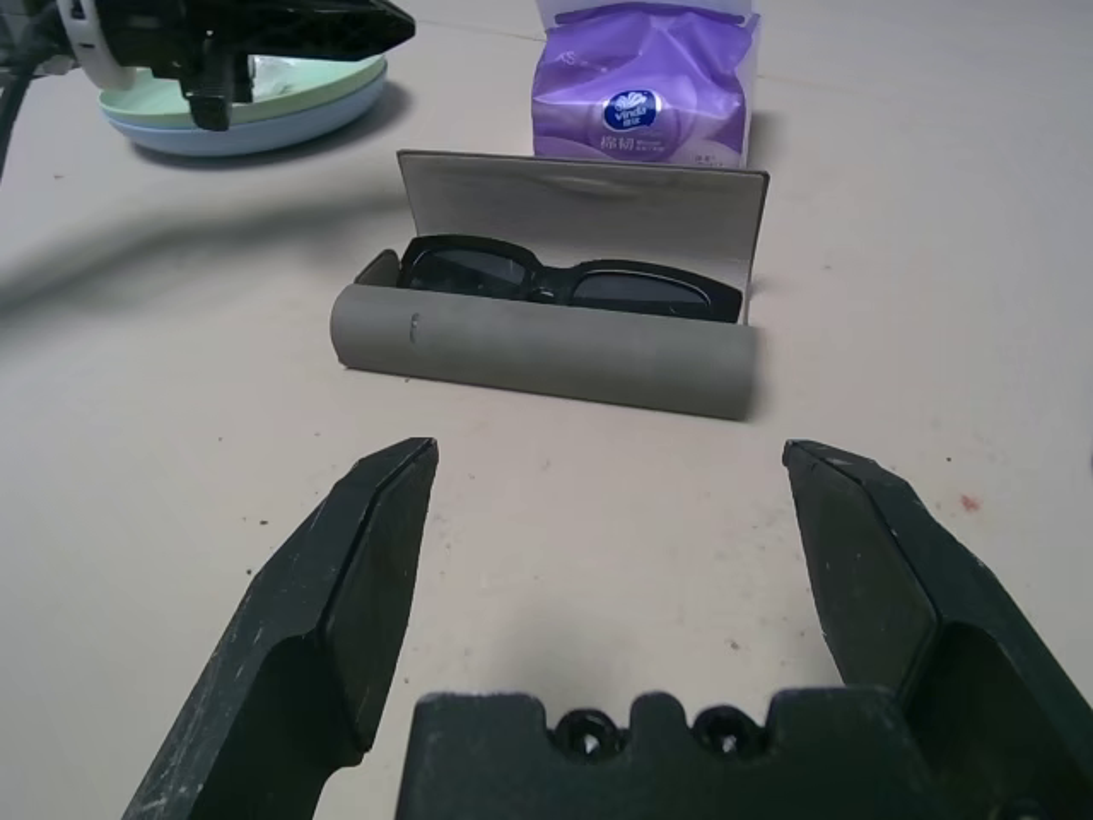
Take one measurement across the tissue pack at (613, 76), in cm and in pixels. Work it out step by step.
Real size: about 11.1 cm
Opposite edges: (537, 72), (752, 85)
Size in the image = sqrt((752 - 537)^2 + (85 - 72)^2) = 215 px
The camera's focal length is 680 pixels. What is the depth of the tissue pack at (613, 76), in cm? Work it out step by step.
Depth = focal length * real size / size in the image = 680 * 11.1 / 215 = 35.1 cm
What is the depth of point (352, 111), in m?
0.437
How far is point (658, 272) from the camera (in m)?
0.248
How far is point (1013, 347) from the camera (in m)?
0.251
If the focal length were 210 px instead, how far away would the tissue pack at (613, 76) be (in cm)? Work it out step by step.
Depth = focal length * real size / size in the image = 210 * 11.1 / 215 = 10.8 cm
